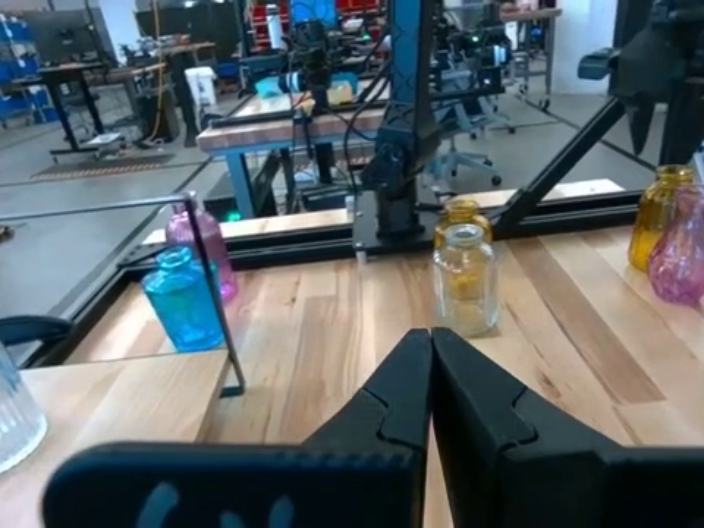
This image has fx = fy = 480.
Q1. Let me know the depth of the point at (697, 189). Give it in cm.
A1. Maybe 41.5cm.

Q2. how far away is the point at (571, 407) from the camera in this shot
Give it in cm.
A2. Close to 35.0cm.

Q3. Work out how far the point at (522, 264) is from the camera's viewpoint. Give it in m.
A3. Close to 0.553m.

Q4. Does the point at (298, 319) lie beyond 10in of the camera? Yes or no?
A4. Yes.

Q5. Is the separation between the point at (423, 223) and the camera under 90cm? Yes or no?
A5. Yes.

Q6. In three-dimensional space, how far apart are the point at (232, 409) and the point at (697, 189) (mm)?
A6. approx 463mm

